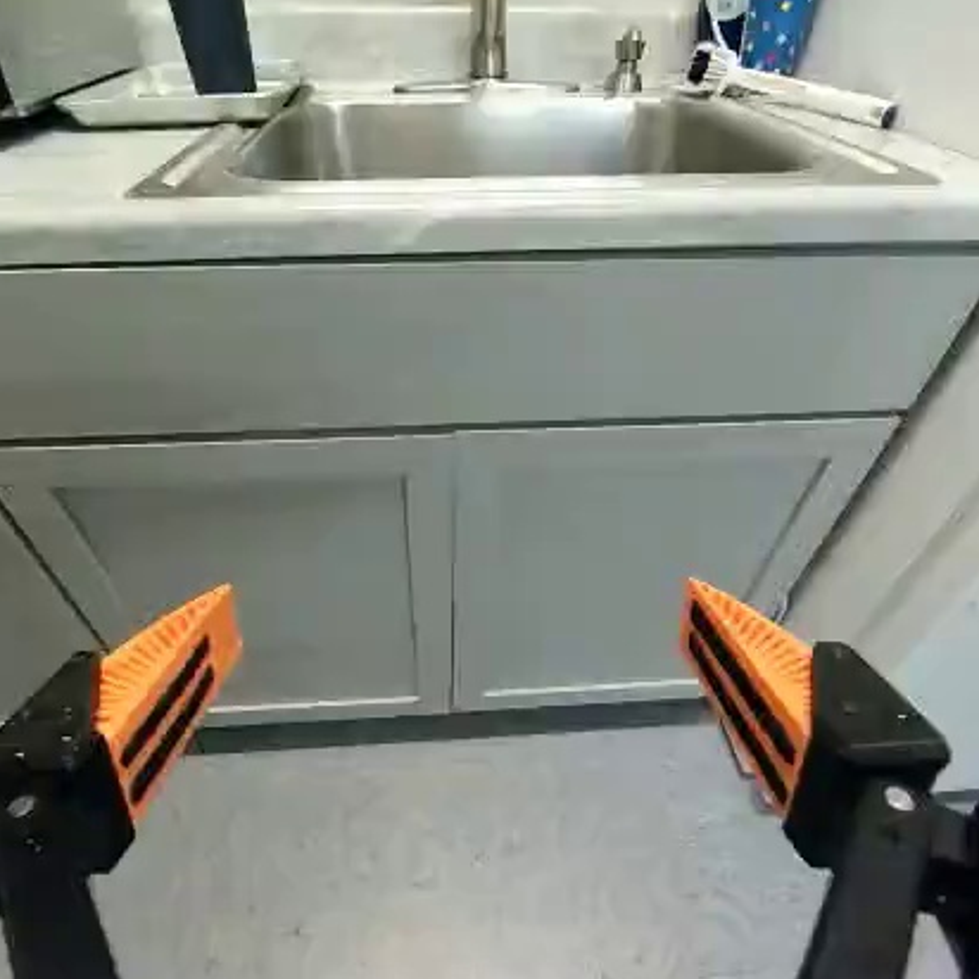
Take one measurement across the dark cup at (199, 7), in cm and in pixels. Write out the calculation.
True size ≈ 7.6 cm
Endpoints: (172, 11), (243, 1)
Apparent size = √((243 - 172)² + (11 - 1)²) = 72 px
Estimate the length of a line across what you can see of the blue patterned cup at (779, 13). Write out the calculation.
True size ≈ 7.7 cm
Endpoints: (750, 8), (811, 20)
Apparent size = √((811 - 750)² + (20 - 8)²) = 62 px
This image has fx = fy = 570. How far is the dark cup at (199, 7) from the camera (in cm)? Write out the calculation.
Depth = focal length · true size / apparent size = 570 · 7.6 / 72 = 60.2 cm
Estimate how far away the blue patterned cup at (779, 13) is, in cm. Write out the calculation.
Depth = focal length · true size / apparent size = 570 · 7.7 / 62 = 70.8 cm
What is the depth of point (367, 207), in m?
0.407
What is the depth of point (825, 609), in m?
0.744
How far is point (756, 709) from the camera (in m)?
0.135
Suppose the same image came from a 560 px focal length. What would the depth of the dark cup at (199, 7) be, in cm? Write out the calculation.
Depth = focal length · true size / apparent size = 560 · 7.6 / 72 = 59.1 cm
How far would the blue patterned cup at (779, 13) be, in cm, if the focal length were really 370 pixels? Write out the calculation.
Depth = focal length · true size / apparent size = 370 · 7.7 / 62 = 46.0 cm
